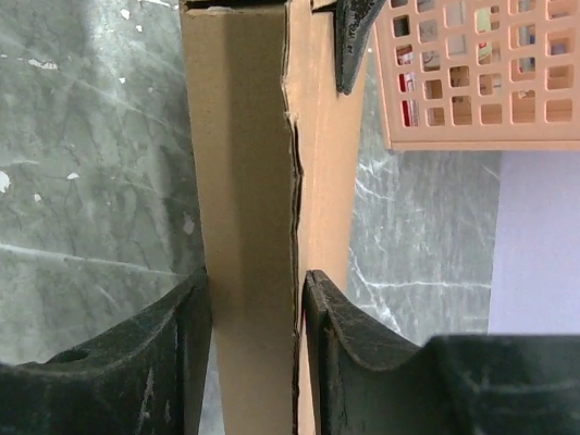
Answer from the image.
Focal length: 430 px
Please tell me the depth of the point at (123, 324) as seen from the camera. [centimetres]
9.2 centimetres
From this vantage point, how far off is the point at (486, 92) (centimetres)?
30.1 centimetres
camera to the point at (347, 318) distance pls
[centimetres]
9.7 centimetres
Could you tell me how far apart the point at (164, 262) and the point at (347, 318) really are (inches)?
6.2 inches
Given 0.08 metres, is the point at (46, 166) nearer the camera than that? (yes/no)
no
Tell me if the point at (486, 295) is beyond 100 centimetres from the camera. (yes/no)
no
